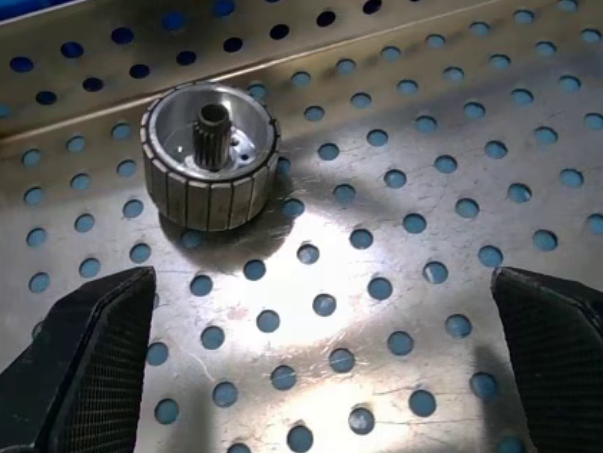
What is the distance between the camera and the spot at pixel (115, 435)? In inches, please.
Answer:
3.0in
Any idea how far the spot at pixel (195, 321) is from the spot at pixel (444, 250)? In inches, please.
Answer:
2.6in
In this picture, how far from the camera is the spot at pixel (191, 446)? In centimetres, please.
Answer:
12.5cm
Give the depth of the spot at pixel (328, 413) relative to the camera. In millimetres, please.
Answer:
128mm
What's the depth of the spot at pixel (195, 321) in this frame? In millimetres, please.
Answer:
140mm
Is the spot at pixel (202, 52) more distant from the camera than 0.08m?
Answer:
yes
